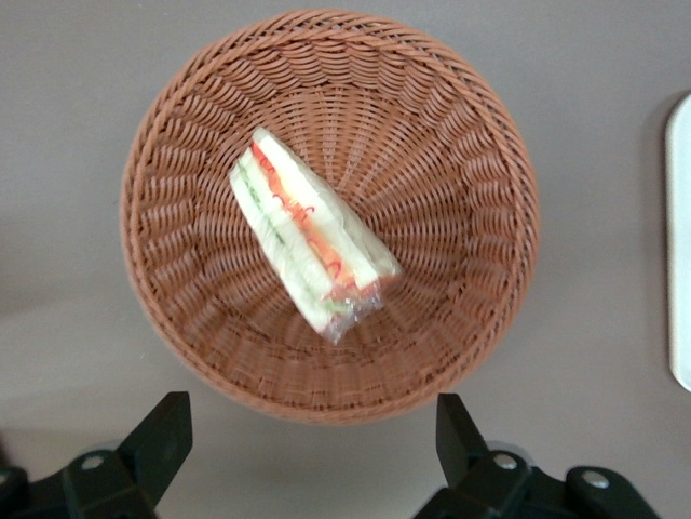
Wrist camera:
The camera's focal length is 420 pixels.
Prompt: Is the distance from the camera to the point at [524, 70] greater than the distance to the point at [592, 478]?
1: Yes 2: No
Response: 1: Yes

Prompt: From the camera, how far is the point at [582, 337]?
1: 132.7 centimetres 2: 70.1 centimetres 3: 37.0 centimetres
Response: 3: 37.0 centimetres

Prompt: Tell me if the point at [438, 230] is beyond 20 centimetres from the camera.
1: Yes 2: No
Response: 1: Yes

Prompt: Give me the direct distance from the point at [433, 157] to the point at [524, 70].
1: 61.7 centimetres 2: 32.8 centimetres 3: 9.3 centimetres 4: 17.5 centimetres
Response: 3: 9.3 centimetres

